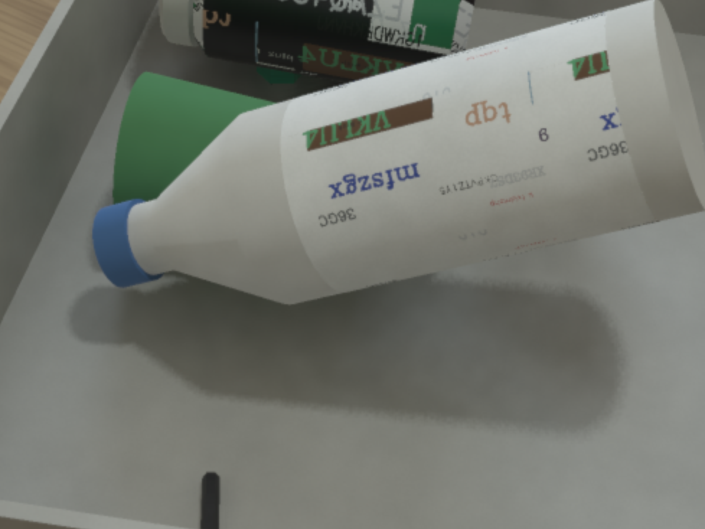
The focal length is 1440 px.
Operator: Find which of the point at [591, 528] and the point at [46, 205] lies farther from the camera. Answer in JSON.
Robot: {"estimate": "point at [46, 205]"}
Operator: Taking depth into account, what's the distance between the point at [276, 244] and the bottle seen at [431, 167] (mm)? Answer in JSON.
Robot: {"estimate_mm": 59}
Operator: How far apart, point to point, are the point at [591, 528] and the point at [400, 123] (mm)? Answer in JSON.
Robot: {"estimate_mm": 152}
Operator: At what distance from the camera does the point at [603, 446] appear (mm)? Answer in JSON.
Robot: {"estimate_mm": 509}
